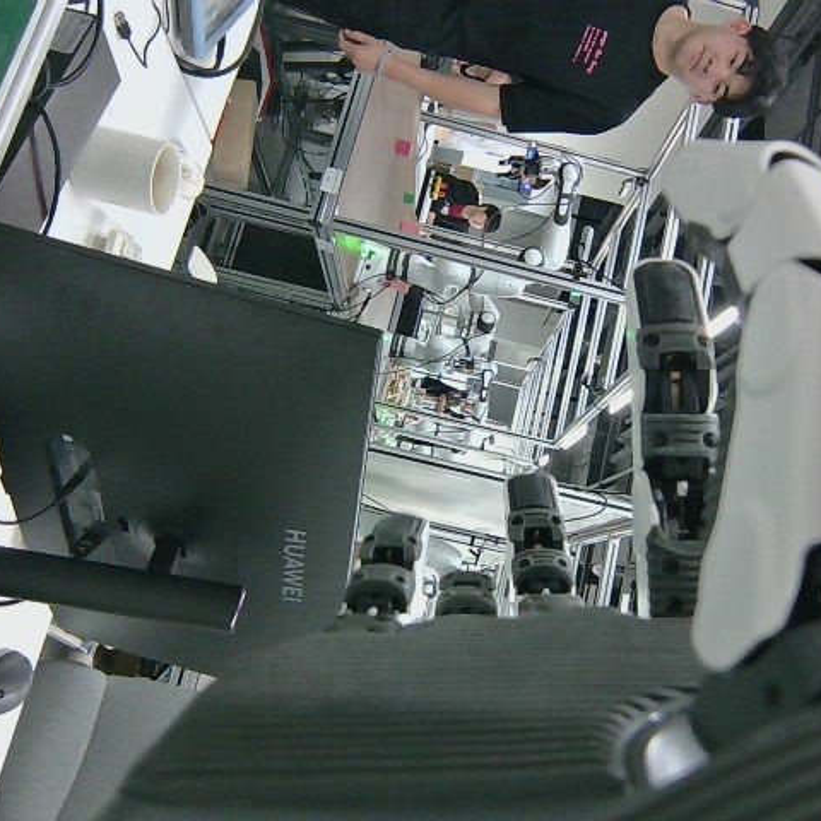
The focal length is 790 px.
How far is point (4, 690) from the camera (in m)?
0.966
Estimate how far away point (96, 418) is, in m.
0.637
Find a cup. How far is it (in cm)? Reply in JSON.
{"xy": [129, 170], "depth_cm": 87.7}
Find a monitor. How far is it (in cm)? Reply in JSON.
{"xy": [212, 401], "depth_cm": 60.5}
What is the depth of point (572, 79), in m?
2.049
